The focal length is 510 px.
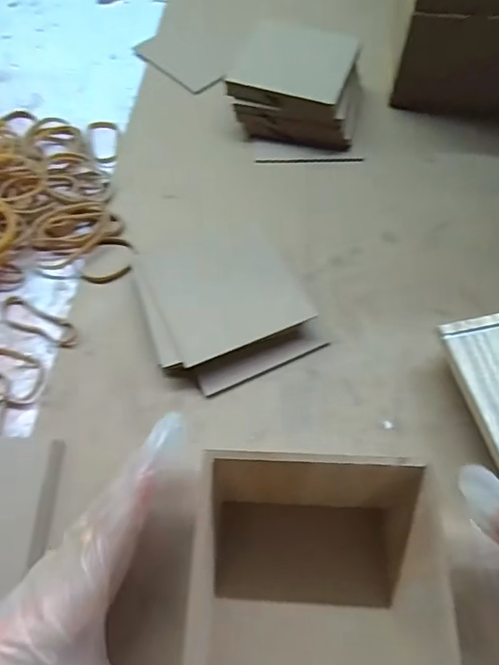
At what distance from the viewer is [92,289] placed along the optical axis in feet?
1.371

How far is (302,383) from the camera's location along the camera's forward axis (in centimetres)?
38.5

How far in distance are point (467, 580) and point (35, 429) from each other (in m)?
0.304

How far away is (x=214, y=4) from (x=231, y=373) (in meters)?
0.496

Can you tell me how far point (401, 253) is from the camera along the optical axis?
1.452 feet

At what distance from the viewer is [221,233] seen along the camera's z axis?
17.55 inches

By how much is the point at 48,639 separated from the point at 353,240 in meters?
0.360

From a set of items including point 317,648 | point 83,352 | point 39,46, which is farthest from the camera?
point 39,46

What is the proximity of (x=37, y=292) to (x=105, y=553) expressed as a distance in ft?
0.804

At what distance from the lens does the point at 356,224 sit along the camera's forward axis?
17.97 inches

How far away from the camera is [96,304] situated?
411mm

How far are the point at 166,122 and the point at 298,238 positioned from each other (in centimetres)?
20.2

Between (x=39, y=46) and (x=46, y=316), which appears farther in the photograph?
(x=39, y=46)

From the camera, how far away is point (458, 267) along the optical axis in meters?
0.432

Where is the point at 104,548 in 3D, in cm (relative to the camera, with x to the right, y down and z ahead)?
(-7.3, 10.9, 25.5)

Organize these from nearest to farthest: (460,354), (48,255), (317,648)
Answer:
(317,648)
(460,354)
(48,255)

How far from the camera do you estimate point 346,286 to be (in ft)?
1.396

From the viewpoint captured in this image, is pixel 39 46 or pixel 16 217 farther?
pixel 39 46

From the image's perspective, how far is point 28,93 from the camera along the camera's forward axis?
552mm

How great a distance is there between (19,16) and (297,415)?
1.963 ft

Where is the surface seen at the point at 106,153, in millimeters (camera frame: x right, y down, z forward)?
(-140, -176, 498)

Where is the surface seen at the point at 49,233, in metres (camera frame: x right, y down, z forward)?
(-0.175, -0.087, 0.445)
